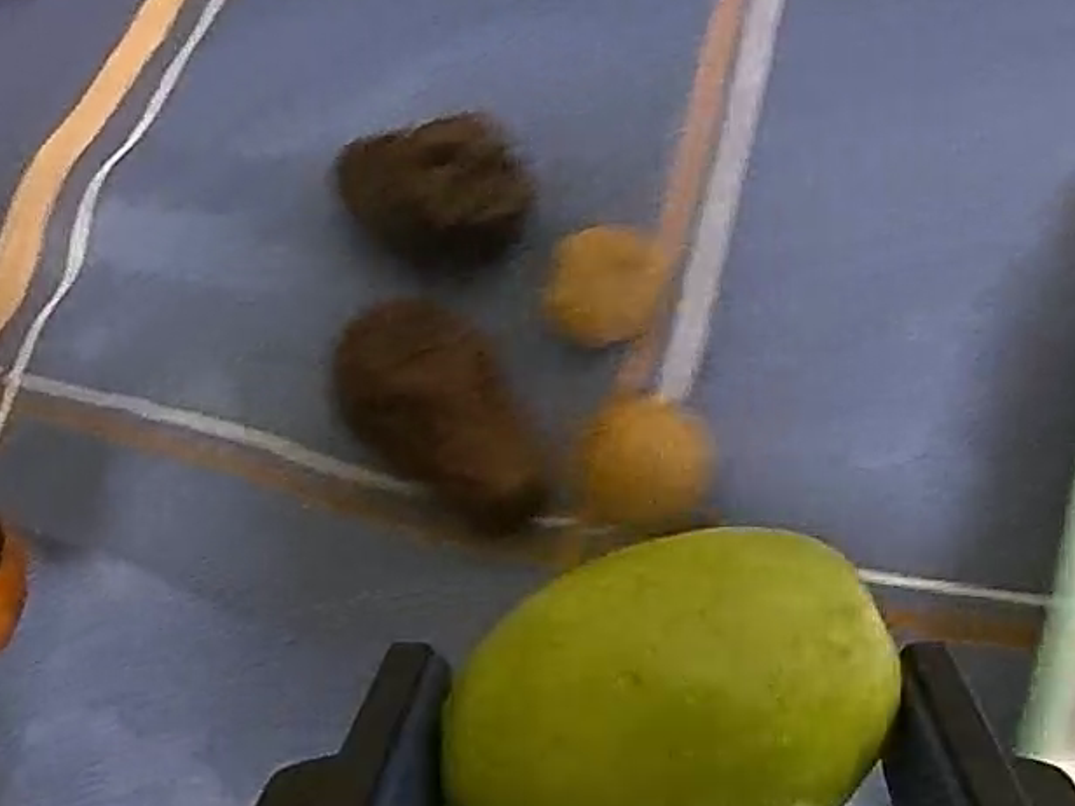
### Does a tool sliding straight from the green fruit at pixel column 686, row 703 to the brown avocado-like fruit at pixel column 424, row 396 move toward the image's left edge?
Yes.

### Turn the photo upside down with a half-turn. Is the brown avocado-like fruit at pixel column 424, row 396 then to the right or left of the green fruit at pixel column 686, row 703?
Right.

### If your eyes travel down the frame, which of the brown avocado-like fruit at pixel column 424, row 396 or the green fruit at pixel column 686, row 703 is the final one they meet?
The green fruit.

